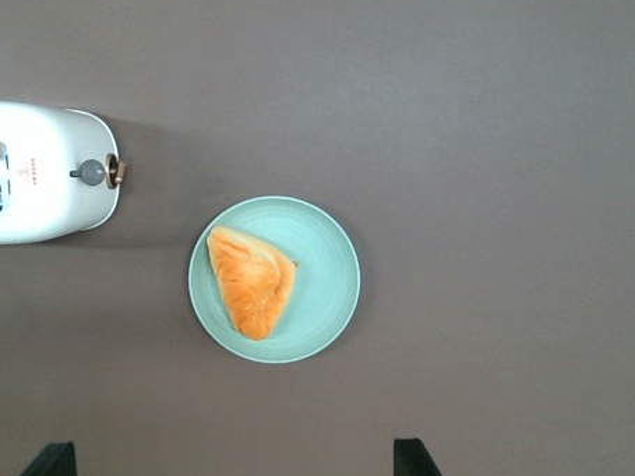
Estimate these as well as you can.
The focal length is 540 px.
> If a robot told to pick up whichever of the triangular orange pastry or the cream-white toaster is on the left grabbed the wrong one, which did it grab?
the triangular orange pastry
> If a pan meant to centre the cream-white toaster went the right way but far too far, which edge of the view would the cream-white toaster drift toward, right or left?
right
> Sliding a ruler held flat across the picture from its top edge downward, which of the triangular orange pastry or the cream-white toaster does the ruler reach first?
the cream-white toaster
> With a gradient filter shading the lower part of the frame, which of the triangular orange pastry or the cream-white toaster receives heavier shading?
the triangular orange pastry
